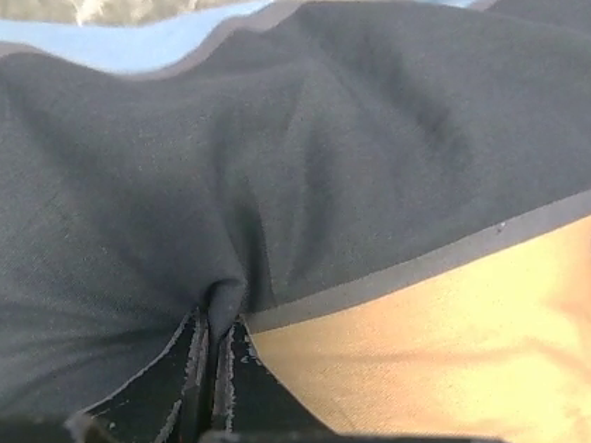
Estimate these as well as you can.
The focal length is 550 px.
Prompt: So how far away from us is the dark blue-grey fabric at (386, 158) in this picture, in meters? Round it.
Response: 0.18m.

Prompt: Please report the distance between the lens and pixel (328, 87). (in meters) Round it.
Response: Around 0.18m.

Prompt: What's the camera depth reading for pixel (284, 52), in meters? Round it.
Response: The depth is 0.19m.

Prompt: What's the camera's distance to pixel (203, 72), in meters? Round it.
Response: Pixel (203, 72) sits about 0.18m away.

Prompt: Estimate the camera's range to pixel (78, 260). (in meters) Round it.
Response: Looks like 0.14m.

